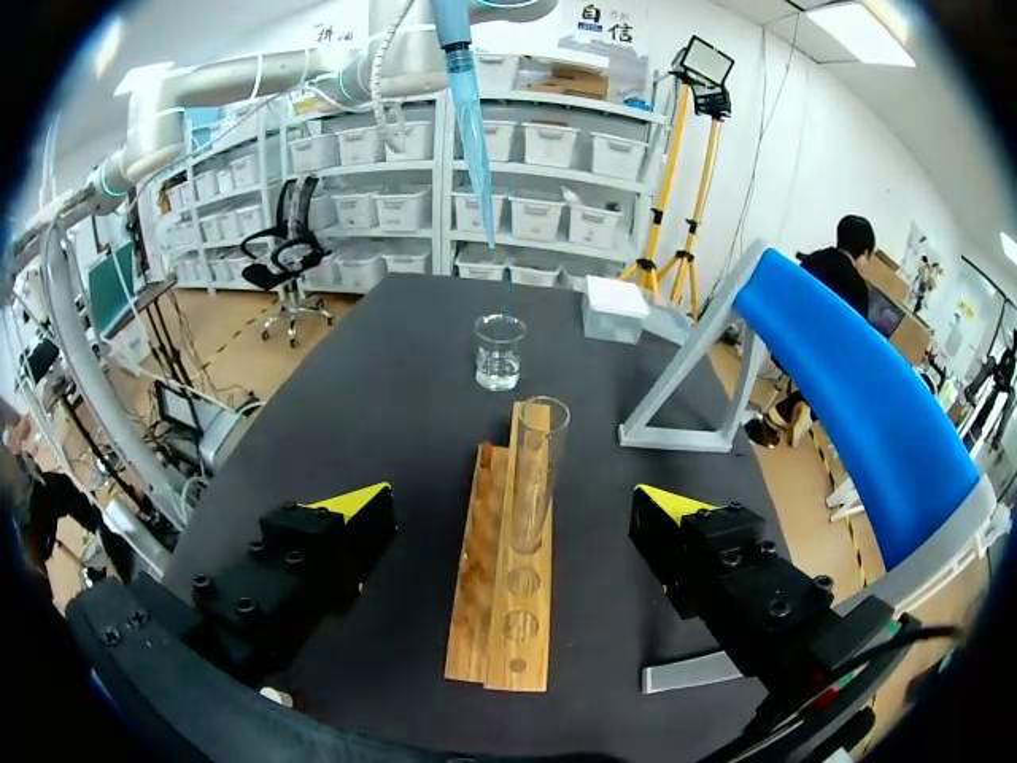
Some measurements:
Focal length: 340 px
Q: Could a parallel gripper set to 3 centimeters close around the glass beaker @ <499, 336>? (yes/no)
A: no
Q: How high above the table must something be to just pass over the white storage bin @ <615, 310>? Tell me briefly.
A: It reaches 6.7 centimeters.
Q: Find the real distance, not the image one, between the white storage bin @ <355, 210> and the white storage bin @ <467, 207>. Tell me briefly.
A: Roughly 72.3 centimeters.
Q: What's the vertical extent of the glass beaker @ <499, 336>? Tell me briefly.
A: Its top is 8.1 centimeters up.
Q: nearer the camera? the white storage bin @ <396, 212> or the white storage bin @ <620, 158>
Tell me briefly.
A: The white storage bin @ <620, 158> is nearer.
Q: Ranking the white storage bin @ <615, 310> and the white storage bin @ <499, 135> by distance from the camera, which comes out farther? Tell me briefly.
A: My answer is the white storage bin @ <499, 135>.
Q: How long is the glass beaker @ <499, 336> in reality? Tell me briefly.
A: Probably 10.0 centimeters.
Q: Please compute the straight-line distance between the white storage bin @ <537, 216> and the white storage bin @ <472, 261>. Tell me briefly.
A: The distance is about 54.1 centimeters.
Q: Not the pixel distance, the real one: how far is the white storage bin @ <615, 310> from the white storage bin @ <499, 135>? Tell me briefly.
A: Straight line: 144.1 centimeters.
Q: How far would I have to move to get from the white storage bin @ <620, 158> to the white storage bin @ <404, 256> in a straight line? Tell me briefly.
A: It comes to 139.6 centimeters.
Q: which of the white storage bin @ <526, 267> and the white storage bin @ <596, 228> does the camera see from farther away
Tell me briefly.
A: The white storage bin @ <526, 267> is the more distant one.
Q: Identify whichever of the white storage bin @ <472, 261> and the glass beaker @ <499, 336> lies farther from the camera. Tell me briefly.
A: The white storage bin is the more distant one.
